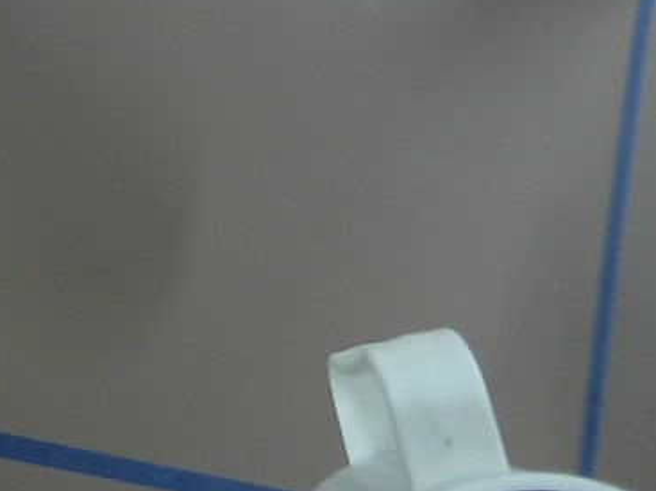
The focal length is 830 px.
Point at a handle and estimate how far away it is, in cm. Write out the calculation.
Pixel: (412, 397)
Edges: (395, 340), (434, 483)
Apparent span = sqrt((434 - 395)^2 + (483 - 340)^2) = 148 px
Actual span ≈ 2.9 cm
Distance from the camera = focal length * actual span / apparent span = 830 * 2.9 / 148 = 16.3 cm
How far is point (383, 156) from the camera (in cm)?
40.3
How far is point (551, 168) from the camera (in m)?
0.431
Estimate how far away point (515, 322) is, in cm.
41.6
